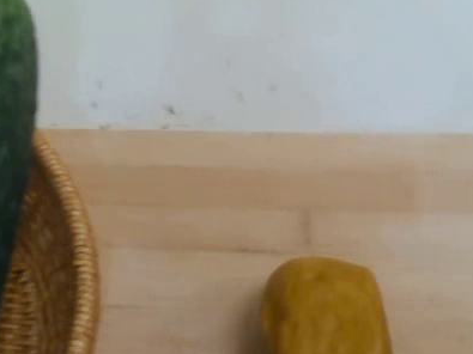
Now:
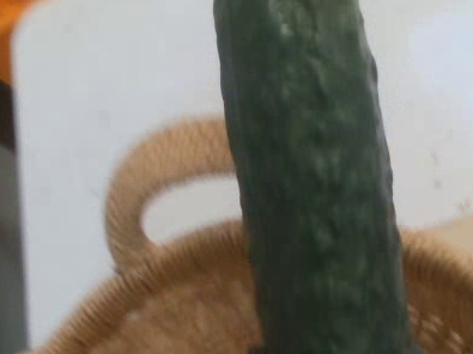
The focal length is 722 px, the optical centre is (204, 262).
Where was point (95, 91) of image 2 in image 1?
out of view
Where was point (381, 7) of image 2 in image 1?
out of view
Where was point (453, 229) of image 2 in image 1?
[84, 138]
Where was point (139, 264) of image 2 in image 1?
out of view
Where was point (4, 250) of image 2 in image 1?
out of view
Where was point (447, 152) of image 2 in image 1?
[111, 83]
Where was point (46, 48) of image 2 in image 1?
out of view
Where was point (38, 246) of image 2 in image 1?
out of view
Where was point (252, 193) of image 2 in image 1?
moved
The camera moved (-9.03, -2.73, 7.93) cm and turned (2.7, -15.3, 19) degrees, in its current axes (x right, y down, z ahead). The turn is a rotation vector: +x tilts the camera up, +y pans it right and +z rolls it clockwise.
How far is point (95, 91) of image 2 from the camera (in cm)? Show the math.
Same point in image 1: out of view, so can't triangulate
Depth by eye ≈ 48.6 cm
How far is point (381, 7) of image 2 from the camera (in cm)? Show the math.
Same point in image 1: out of view, so can't triangulate
Depth by eye ≈ 40.6 cm
